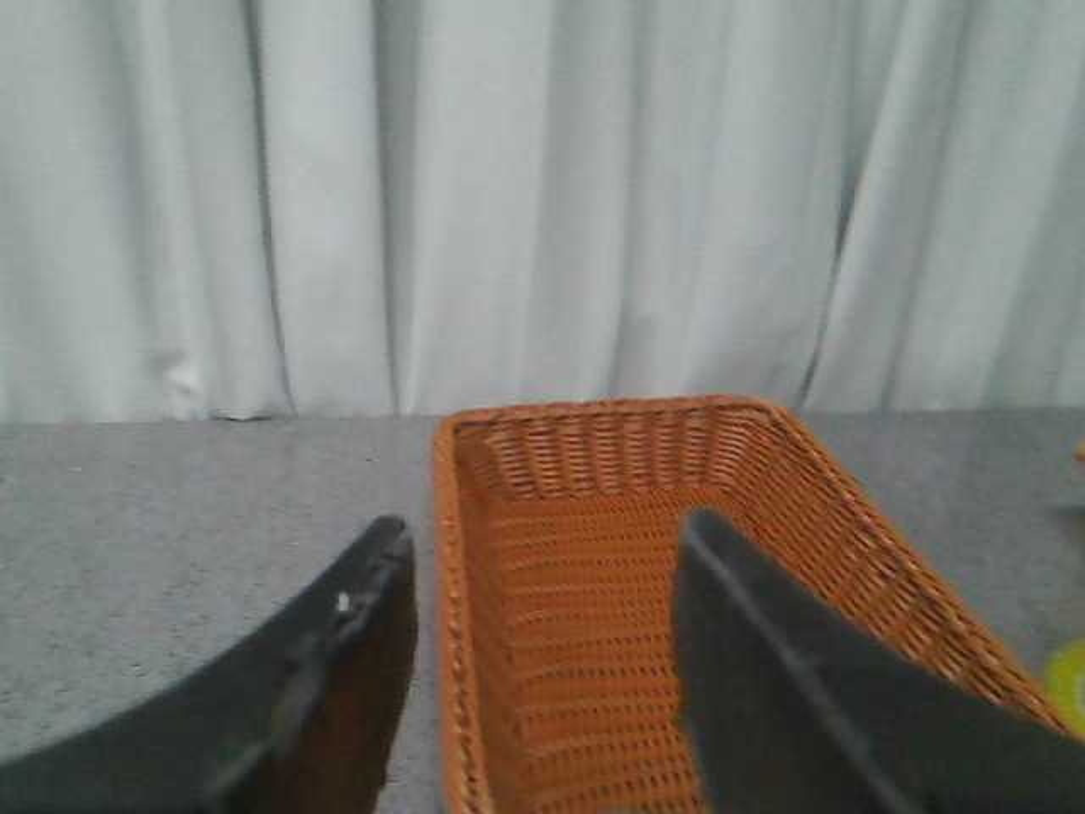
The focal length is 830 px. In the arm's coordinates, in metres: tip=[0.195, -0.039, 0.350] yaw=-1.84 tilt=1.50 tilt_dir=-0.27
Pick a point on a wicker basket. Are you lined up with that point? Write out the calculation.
Wicker basket: pixel (563, 499)
Where the gripper would land, going straight down: below the image
Error right in the image ≈ 0.038 m
Error up in the image ≈ 0.380 m
Image right, in the arm's axes = (cos(yaw), sin(yaw)) = (cos(-1.84), sin(-1.84)) = (-0.266, -0.964)
Image up, in the arm's axes = (-sin(yaw), cos(yaw)) = (0.964, -0.266)
Move = error right × image right + error up × image up = 0.038 × (-0.266, -0.964) + 0.380 × (0.964, -0.266) = (0.356, -0.138) m
Target = tip + move = (0.195, -0.039) + (0.356, -0.138) = (0.551, -0.177) m
Length of the move = √(0.356² + (-0.138)²) = 0.382 m
Lined up (within 0.02 m)? 0.382 ≥ 0.02, so no
